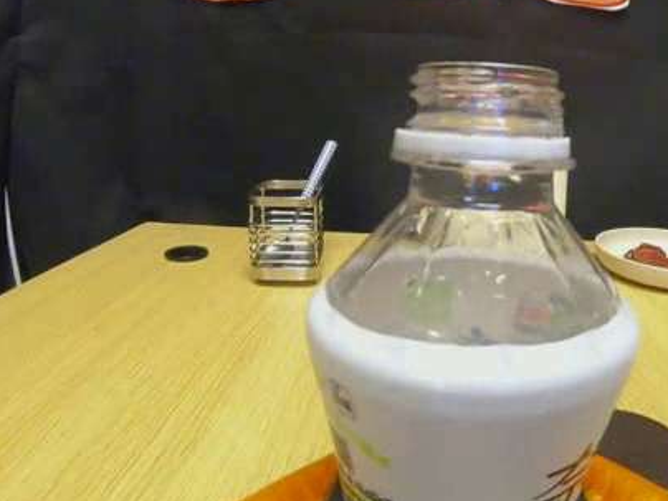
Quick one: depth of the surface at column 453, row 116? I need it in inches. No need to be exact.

4

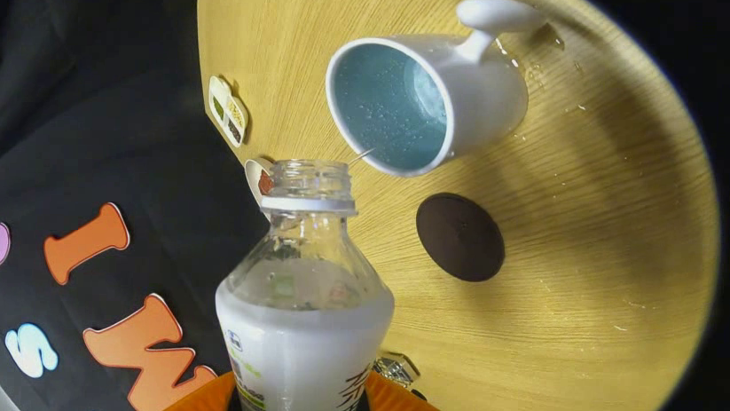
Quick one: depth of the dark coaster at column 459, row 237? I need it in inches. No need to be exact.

11

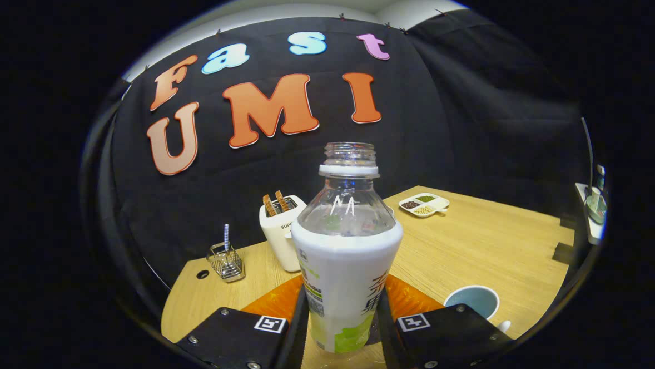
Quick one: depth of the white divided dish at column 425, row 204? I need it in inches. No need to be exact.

22

